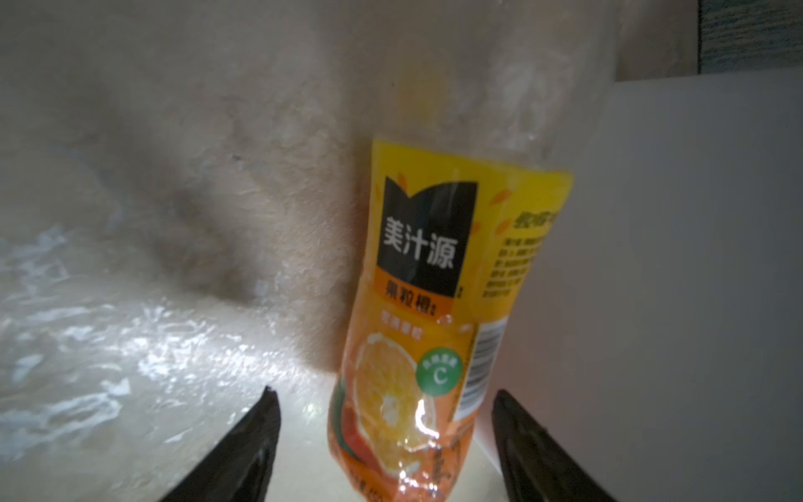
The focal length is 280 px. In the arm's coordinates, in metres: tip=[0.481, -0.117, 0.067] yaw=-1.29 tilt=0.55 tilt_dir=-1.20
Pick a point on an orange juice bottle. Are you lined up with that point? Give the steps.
Orange juice bottle: pixel (464, 213)
Spot straight below the gripper: (383, 405)
Offset right in the image ≈ 0.017 m
Offset up in the image ≈ 0.063 m
Image right, in the arm's axes = (cos(yaw), sin(yaw)) = (cos(-1.29), sin(-1.29)) = (0.277, -0.961)
Image up, in the arm's axes = (-sin(yaw), cos(yaw)) = (0.961, 0.277)
Move = offset right * image right + offset up * image up = 0.017 * (0.277, -0.961) + 0.063 * (0.961, 0.277) = (0.065, 0.001) m
Goal = tip + move = (0.481, -0.117) + (0.065, 0.001) = (0.546, -0.116) m
Length of the move = sqrt(0.065^2 + 0.001^2) = 0.065 m
Lined up (within 0.02 m)? 0.065 >= 0.02, so no
